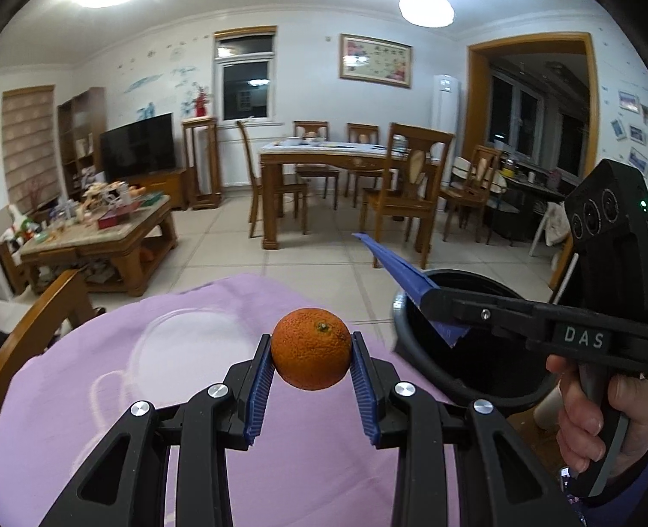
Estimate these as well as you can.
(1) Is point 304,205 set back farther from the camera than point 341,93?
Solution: no
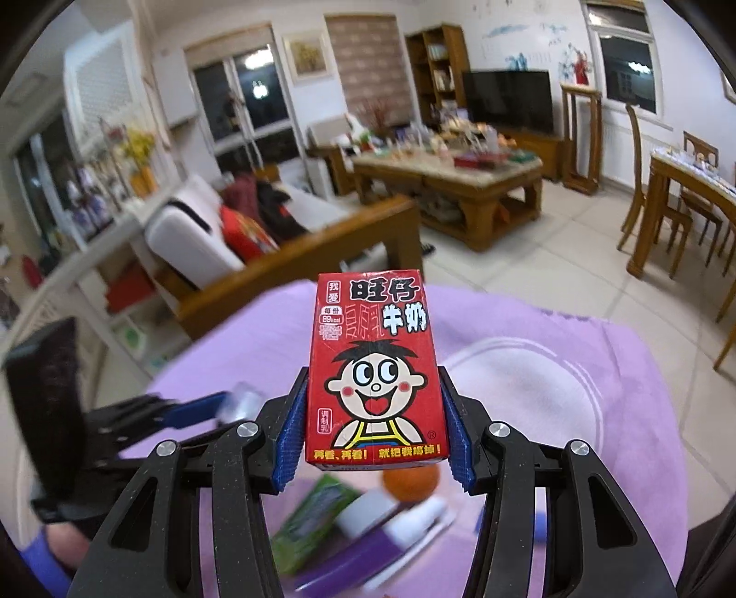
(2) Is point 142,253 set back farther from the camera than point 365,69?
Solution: no
